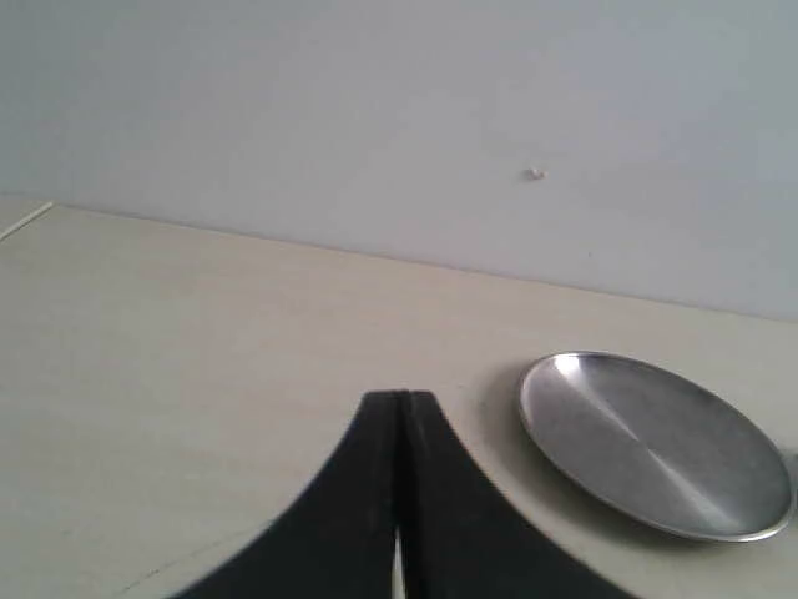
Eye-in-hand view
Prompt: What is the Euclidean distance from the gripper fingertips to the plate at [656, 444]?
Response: 41.9cm

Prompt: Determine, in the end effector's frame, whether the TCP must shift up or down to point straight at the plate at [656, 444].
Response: down

